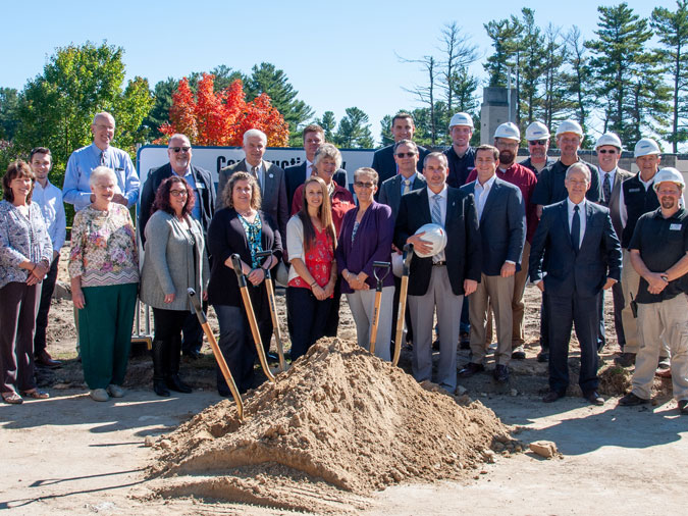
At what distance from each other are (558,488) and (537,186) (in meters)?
3.85

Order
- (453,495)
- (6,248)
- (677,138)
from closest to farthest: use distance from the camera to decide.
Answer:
(453,495)
(6,248)
(677,138)

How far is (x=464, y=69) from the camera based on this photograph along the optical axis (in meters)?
51.3

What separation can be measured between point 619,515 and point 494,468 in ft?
3.24

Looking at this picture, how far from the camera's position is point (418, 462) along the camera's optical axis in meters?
4.97

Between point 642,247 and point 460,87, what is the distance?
46497 millimetres

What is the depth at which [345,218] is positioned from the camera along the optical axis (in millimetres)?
6814

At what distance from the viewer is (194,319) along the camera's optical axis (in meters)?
8.11

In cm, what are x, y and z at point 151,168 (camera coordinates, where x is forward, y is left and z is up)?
(854, 219, 101)

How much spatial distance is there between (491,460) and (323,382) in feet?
4.21

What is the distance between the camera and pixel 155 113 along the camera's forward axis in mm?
58921

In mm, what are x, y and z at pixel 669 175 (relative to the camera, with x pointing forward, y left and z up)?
(6525, -2778, 702)

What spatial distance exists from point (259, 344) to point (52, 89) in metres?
34.1

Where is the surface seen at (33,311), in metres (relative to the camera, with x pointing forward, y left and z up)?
(6.91, 2.87, -0.49)

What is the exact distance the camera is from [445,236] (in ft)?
22.4

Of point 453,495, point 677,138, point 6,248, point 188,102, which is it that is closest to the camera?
point 453,495

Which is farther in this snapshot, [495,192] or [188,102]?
[188,102]

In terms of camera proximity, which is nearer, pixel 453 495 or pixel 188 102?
pixel 453 495

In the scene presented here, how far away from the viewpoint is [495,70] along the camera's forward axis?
178 ft

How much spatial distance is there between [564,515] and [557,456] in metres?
1.12

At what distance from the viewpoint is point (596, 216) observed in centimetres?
681

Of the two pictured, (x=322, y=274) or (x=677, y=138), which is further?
(x=677, y=138)

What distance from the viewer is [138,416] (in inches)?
251
